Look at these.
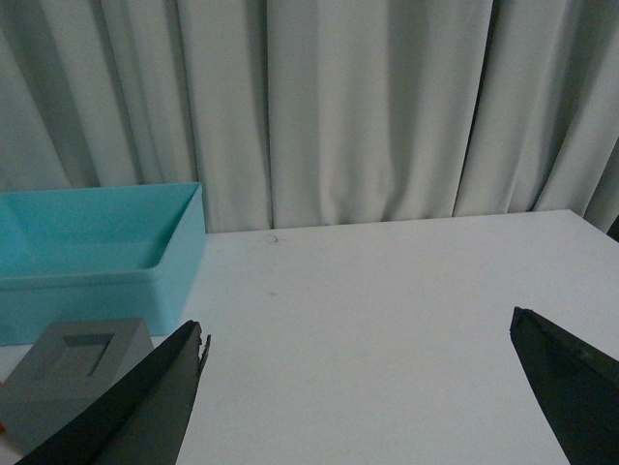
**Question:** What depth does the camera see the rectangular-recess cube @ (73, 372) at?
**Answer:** Roughly 32.8 centimeters.

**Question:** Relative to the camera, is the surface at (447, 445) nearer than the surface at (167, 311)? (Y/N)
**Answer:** Y.

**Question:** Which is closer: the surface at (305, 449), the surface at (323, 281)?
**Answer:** The surface at (305, 449).

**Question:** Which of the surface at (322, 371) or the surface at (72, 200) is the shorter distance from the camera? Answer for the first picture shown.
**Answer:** The surface at (322, 371).

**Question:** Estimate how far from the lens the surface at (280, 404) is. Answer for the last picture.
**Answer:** Roughly 37.7 centimeters.

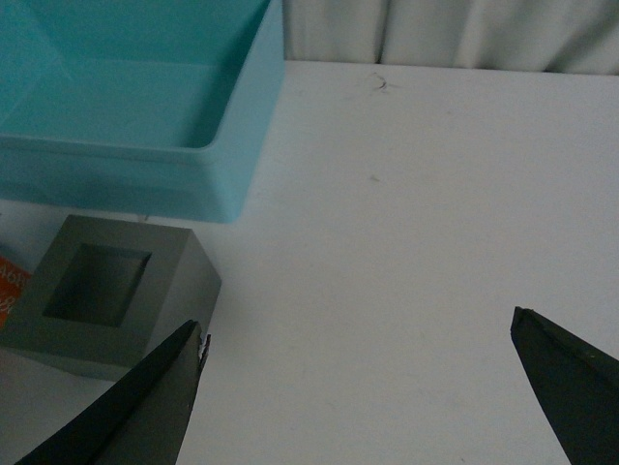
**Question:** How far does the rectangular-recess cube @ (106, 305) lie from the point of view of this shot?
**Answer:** Roughly 23.2 centimeters.

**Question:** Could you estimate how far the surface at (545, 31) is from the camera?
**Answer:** Roughly 40.3 centimeters.

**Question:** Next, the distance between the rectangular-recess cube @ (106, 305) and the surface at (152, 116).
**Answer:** Roughly 25.8 centimeters.

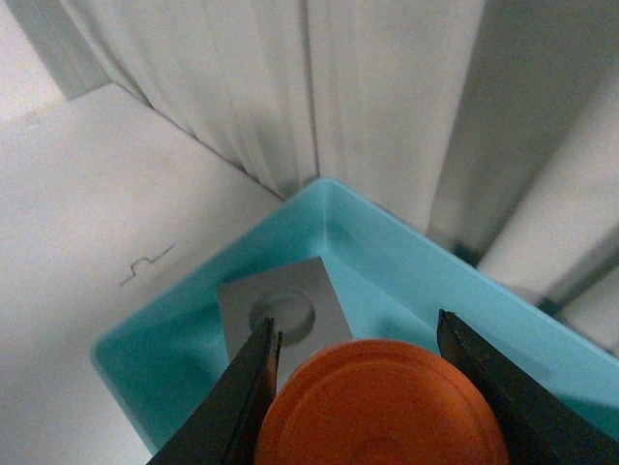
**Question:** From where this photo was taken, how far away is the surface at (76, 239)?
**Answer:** Roughly 43.5 centimeters.

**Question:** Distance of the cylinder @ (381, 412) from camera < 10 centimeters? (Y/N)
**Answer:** Y.

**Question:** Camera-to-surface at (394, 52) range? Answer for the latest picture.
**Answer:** Roughly 20.7 centimeters.

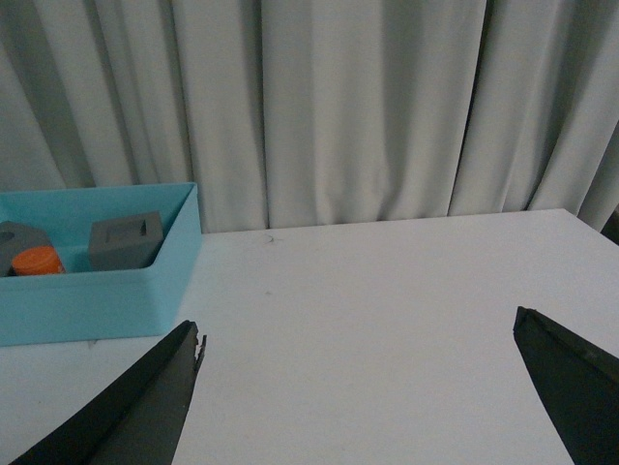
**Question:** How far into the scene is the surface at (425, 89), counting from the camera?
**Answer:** Roughly 55.6 centimeters.

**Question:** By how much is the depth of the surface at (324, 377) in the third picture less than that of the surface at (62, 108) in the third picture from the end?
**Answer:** 36.2 centimeters.

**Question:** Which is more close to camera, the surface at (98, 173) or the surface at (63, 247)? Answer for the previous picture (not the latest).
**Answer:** The surface at (63, 247).

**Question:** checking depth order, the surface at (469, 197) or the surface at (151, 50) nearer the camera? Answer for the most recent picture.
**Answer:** The surface at (151, 50).

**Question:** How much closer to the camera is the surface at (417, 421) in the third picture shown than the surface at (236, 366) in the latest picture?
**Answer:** 35.1 centimeters.

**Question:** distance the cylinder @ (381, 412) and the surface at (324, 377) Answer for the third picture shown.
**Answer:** Roughly 1.2 centimeters.

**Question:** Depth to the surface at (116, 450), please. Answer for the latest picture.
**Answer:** Roughly 6.5 centimeters.

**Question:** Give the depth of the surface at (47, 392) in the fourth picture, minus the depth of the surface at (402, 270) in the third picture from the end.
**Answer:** 7.3 centimeters.

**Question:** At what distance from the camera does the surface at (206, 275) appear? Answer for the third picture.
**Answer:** Roughly 30.0 centimeters.

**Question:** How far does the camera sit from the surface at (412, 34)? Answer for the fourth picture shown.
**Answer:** Roughly 52.4 centimeters.

